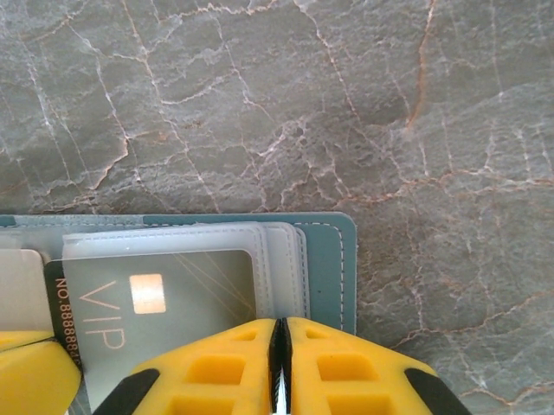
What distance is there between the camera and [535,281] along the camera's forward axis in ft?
0.275

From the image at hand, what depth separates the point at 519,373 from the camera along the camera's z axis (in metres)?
0.089

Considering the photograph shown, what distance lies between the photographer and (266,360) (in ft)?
0.218

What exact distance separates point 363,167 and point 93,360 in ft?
0.299

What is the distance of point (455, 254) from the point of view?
86mm

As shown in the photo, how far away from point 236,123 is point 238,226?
0.027 metres

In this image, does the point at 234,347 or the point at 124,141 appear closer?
the point at 234,347

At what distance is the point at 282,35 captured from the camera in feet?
0.272

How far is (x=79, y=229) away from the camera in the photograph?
98 mm

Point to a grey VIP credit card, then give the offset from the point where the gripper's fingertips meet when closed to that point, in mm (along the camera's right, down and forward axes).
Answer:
(173, 303), offset (-29, -9, -3)

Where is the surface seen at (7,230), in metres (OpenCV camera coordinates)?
(-0.081, 0.008, 0.100)

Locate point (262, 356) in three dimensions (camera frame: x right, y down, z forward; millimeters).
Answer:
(-4, 30, 67)

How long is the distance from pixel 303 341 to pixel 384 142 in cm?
5.1

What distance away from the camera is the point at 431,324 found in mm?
90

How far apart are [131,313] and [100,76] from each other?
2.59 inches

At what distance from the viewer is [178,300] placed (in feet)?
0.295

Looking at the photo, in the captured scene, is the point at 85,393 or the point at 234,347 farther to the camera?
the point at 85,393
